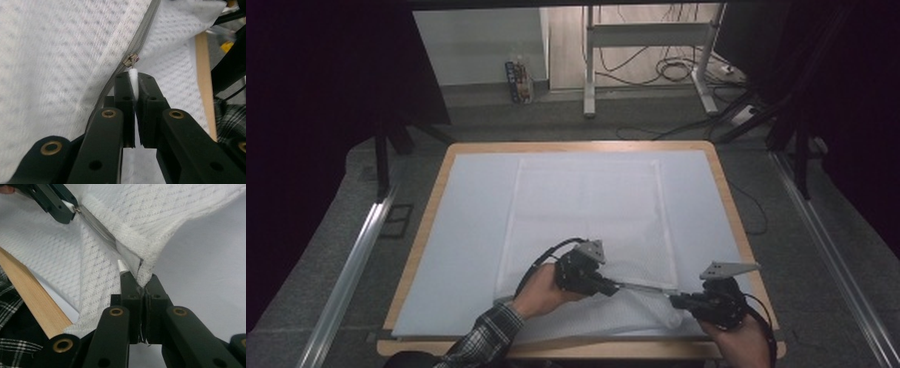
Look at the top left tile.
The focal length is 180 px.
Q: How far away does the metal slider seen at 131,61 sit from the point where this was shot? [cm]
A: 13.3 centimeters.
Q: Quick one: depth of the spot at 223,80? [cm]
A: 40.6 centimeters.
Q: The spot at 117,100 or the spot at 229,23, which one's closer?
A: The spot at 117,100.
